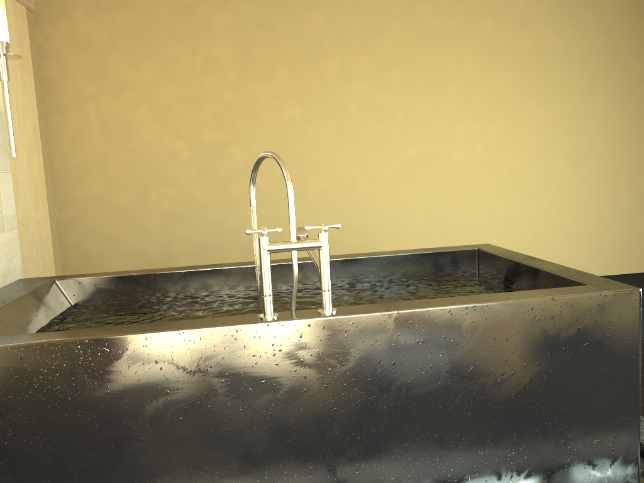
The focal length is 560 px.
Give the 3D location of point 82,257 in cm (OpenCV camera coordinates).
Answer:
(-200, 21, 467)

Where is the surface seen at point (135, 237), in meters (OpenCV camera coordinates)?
(-1.57, 0.04, 4.70)

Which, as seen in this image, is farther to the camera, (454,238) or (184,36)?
(454,238)

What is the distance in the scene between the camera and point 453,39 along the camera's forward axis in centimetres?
487

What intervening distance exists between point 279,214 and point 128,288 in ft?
8.26

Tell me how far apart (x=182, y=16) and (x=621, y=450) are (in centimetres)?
430

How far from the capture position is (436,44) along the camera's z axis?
15.9 feet

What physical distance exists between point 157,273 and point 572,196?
4129 millimetres

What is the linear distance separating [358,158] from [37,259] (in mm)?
2675

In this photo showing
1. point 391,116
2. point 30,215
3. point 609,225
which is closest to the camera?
point 30,215

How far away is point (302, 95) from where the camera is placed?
4.76 metres

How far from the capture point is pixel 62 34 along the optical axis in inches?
176

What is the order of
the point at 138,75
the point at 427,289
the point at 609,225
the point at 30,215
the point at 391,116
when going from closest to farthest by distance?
the point at 427,289, the point at 30,215, the point at 138,75, the point at 391,116, the point at 609,225

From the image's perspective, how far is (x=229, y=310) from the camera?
2111 mm

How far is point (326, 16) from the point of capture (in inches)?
186

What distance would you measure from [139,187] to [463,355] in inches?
146

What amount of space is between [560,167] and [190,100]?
3349mm

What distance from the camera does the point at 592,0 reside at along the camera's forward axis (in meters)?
4.99

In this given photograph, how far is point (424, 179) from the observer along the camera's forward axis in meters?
4.97

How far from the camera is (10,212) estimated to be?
297 centimetres

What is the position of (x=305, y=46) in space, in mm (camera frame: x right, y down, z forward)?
(-141, -1580, 4717)

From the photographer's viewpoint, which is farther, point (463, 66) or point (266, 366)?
point (463, 66)

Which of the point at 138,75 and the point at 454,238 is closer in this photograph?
the point at 138,75
